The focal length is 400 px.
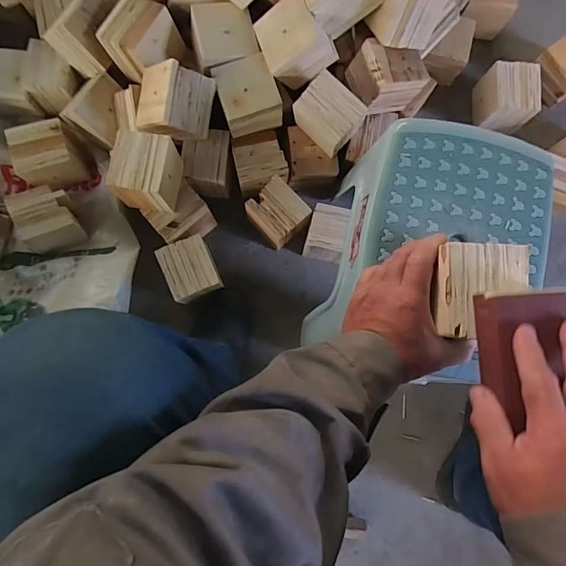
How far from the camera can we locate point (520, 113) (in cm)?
74.5

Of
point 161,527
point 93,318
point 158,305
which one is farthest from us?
point 158,305

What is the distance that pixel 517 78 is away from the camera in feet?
2.445

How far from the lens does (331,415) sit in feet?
1.016

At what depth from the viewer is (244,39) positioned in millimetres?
666

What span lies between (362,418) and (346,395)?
23 millimetres

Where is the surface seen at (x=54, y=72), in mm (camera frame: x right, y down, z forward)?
(-429, -394, 757)

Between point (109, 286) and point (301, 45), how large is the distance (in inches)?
19.92

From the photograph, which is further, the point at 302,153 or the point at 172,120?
the point at 302,153

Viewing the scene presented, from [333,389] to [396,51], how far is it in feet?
1.873

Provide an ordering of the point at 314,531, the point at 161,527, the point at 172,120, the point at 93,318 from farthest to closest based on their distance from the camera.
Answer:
1. the point at 172,120
2. the point at 93,318
3. the point at 314,531
4. the point at 161,527

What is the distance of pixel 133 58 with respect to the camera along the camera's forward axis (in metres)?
0.667

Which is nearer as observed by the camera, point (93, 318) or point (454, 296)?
point (93, 318)

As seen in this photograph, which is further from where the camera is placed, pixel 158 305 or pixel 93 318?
pixel 158 305

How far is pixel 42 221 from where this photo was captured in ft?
2.272

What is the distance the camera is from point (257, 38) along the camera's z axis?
66.6cm

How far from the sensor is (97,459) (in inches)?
9.31

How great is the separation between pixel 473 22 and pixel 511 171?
484 millimetres

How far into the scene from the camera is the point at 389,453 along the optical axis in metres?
0.749

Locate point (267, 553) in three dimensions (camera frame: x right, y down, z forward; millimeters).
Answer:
(-9, 155, 232)

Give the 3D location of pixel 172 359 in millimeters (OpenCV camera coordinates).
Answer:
(-84, 59, 309)

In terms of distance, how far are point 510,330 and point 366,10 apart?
57.0 cm

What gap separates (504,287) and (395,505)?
53.3 centimetres
